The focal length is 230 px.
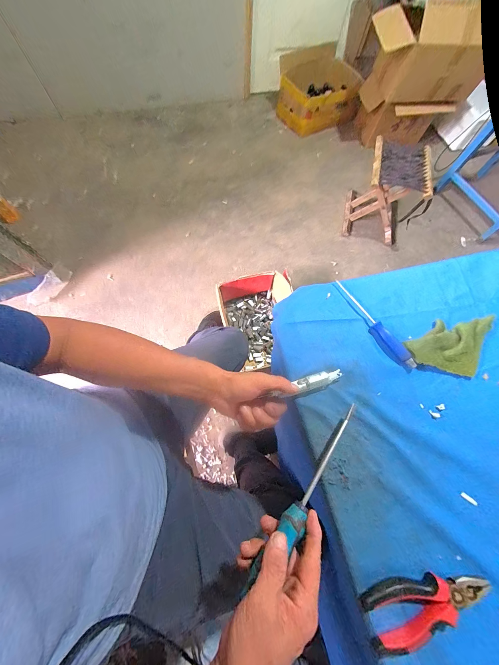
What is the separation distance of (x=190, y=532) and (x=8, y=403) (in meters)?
0.330

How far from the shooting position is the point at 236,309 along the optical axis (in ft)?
3.555

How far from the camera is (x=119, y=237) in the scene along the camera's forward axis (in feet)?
4.190

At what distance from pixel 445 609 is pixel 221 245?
128.5 centimetres

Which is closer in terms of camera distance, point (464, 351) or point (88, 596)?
point (88, 596)

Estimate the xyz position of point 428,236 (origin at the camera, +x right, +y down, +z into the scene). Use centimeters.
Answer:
(102.2, -54.7, 133.1)

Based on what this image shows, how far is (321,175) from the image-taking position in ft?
4.634

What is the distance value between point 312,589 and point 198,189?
165.6cm

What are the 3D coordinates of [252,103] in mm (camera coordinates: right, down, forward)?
(24, -1620, 1647)

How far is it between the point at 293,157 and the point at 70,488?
6.022 ft

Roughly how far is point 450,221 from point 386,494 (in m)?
1.658

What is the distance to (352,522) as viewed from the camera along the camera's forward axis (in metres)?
0.312

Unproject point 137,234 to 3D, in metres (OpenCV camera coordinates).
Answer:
(-0.617, -0.542, 1.286)

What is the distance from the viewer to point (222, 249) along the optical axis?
3.997 feet

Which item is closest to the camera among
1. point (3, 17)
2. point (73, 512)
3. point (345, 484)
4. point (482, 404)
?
point (73, 512)

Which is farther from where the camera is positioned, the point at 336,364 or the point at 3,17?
the point at 3,17

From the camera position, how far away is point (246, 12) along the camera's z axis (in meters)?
1.315

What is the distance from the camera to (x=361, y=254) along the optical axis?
4.063 feet

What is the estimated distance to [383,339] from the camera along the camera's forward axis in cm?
39.3

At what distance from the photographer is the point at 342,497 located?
1.050 feet

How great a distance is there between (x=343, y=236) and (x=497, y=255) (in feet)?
2.903

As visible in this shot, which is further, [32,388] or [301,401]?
[301,401]

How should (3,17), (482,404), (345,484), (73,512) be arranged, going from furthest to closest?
(3,17) → (482,404) → (345,484) → (73,512)
